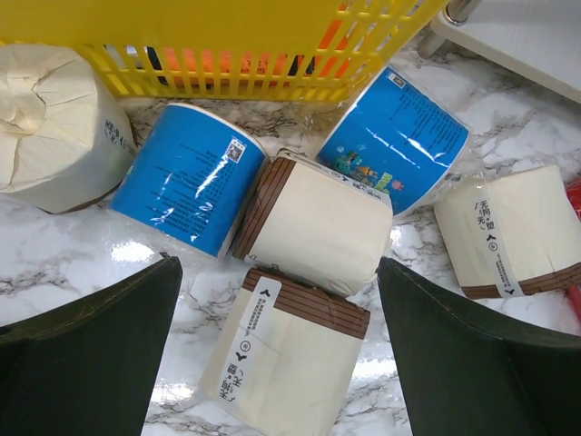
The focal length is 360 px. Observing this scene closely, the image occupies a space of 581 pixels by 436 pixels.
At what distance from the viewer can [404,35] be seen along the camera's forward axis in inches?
10.78

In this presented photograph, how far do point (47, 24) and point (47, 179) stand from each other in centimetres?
10.7

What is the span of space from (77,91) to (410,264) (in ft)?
1.167

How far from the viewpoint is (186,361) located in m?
0.348

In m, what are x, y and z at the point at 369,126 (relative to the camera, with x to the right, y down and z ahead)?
(0.066, -0.083, 0.307)

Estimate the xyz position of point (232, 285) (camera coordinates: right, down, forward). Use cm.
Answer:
(-6.2, 6.5, 36.6)

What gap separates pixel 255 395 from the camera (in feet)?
0.848

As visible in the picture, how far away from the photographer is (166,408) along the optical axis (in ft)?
1.113

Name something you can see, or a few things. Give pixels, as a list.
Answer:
- brown band [320,307]

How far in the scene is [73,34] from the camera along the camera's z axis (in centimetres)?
25.4

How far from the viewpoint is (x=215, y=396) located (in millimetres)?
268

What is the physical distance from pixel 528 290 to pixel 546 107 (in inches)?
11.38

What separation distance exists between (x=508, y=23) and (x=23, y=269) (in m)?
0.571

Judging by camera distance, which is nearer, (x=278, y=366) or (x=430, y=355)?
(x=430, y=355)

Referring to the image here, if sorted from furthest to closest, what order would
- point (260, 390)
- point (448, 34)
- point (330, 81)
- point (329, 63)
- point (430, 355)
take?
point (448, 34), point (330, 81), point (329, 63), point (260, 390), point (430, 355)

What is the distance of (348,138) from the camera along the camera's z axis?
0.314 metres

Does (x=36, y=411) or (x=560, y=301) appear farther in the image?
(x=560, y=301)

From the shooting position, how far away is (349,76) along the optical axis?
33.5 centimetres
